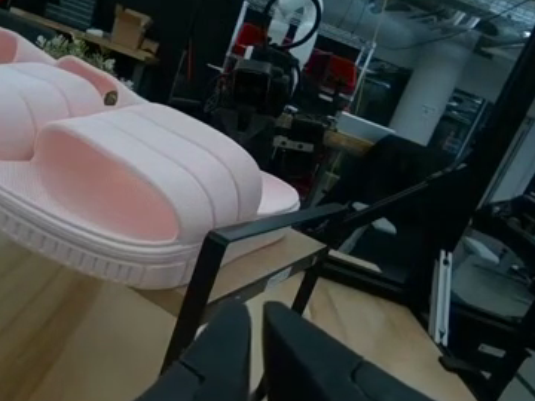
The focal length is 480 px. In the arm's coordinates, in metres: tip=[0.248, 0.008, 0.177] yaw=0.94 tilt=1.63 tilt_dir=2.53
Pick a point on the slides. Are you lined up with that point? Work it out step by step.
Slides: pixel (104, 165)
Spot straight below the gripper: below the picture
Offset right in the picture ≈ -0.060 m
Offset up in the picture ≈ 0.102 m
Picture right, in the arm's axes = (cos(yaw), sin(yaw)) = (cos(0.94), sin(0.94)) = (0.590, 0.808)
Picture up, in the arm's axes = (-sin(yaw), cos(yaw)) = (-0.808, 0.590)
Move = offset right × picture right + offset up × picture up = -0.060 × (0.590, 0.808) + 0.102 × (-0.808, 0.590) = (-0.118, 0.012) m
Target = tip + move = (0.248, 0.008) + (-0.118, 0.012) = (0.130, 0.020) m
Length of the move = √((-0.118)² + 0.012²) = 0.119 m
Lined up (within 0.02 m)? 0.119 ≥ 0.02, so no
